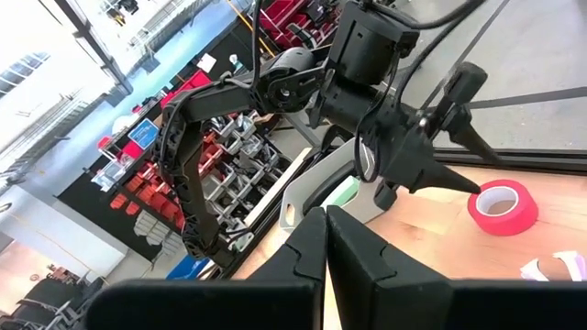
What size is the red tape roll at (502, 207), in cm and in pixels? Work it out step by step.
Real size ≈ 6.2 cm
Edge pixels: (486, 183), (519, 232)
Apparent size = √((519 - 486)² + (232 - 183)²) = 59 px
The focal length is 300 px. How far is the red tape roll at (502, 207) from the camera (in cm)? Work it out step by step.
Distance from the camera = focal length · real size / apparent size = 300 · 6.2 / 59 = 31.5 cm
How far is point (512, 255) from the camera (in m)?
0.30
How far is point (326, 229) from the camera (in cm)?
8.4
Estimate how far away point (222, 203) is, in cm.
241.5
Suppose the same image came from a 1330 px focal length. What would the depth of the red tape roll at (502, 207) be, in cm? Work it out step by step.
Distance from the camera = focal length · real size / apparent size = 1330 · 6.2 / 59 = 139.8 cm
